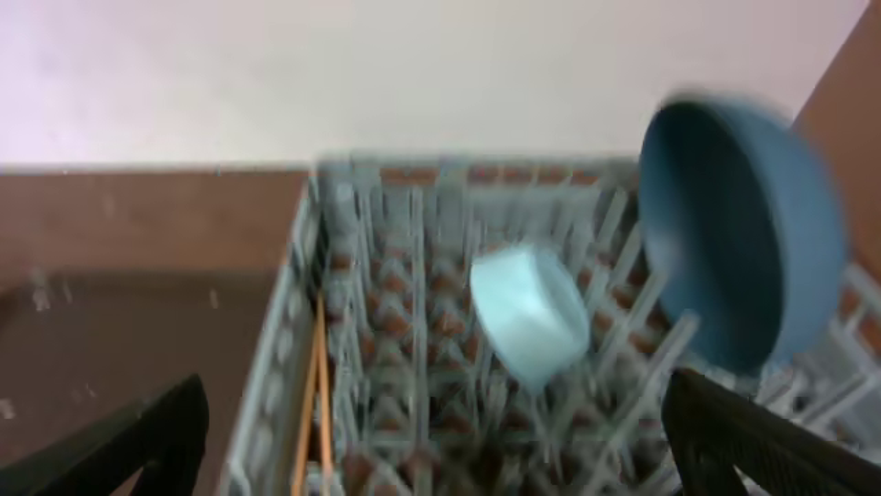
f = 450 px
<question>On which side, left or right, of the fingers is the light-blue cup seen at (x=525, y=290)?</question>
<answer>That's right.</answer>
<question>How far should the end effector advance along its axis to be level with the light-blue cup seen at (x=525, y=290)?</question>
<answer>8.5 in more.</answer>
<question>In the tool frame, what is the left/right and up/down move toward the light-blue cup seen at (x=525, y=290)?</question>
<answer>Shift 2.5 in right and 3.8 in down.</answer>
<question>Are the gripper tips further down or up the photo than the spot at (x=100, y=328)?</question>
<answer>The gripper tips are further down in the photo.</answer>
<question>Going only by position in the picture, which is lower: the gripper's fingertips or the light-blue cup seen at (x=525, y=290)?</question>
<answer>In the picture, the gripper's fingertips appear lower than the light-blue cup seen at (x=525, y=290).</answer>
